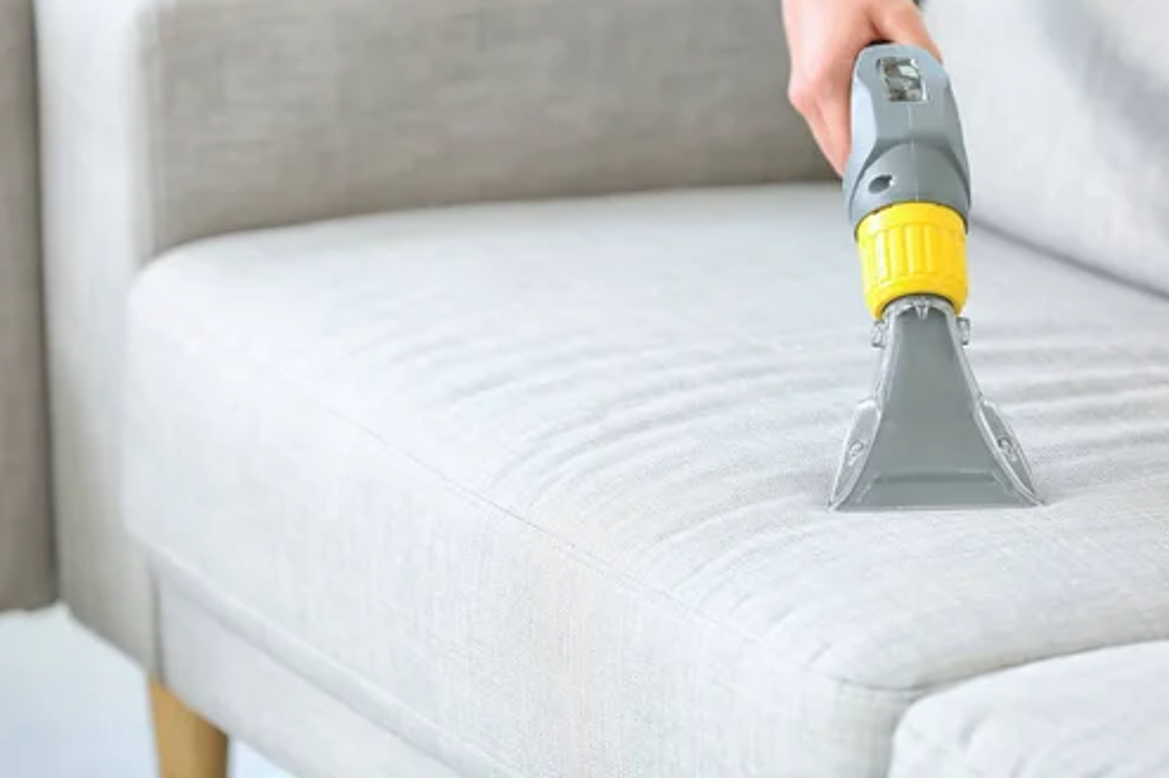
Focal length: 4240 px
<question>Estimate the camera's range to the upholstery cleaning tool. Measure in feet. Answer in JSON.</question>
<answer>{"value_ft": 7}</answer>
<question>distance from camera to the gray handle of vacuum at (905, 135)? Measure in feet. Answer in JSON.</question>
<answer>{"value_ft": 7}</answer>
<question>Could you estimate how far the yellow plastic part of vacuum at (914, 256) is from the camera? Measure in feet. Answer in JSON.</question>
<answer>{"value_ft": 7}</answer>
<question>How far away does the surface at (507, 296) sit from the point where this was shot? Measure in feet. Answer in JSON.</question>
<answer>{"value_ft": 8}</answer>
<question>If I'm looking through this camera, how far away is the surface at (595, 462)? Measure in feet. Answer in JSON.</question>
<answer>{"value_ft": 7}</answer>
